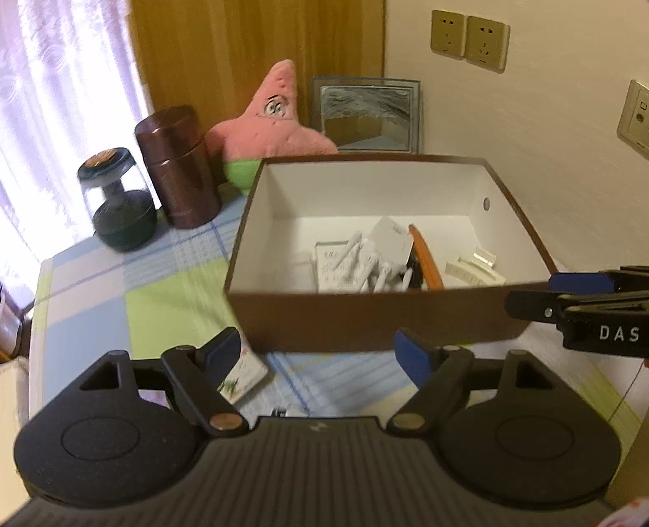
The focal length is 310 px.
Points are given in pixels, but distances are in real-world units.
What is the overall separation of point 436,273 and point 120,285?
1.541 ft

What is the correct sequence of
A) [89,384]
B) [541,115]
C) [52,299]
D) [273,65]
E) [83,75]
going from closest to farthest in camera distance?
[89,384] < [541,115] < [52,299] < [273,65] < [83,75]

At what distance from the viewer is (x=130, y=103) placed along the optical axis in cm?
102.3

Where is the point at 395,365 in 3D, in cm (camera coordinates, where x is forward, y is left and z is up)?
(33.7, -8.2, -11.7)

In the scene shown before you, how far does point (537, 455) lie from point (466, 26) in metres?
0.600

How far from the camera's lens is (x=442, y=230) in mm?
483

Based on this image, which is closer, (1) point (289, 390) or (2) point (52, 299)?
(1) point (289, 390)

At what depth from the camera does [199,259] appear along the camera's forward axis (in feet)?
1.506

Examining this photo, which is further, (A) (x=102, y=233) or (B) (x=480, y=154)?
(B) (x=480, y=154)

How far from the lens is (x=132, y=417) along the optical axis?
0.180ft

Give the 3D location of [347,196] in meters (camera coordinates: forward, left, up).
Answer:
(0.479, -0.036, 0.105)

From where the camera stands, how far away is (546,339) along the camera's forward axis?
338 mm

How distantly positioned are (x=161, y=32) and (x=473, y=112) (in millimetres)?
565

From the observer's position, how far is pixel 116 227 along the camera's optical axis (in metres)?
0.425

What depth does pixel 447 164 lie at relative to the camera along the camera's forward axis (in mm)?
429

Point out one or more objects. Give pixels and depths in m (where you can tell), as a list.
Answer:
- brown canister (177, 167): 0.429 m
- dark glass jar (119, 201)
- pink star plush (273, 117): 0.485 m
- small white carton (244, 376): 0.304 m

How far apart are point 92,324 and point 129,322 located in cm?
7.3

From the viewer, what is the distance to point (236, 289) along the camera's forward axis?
0.957ft
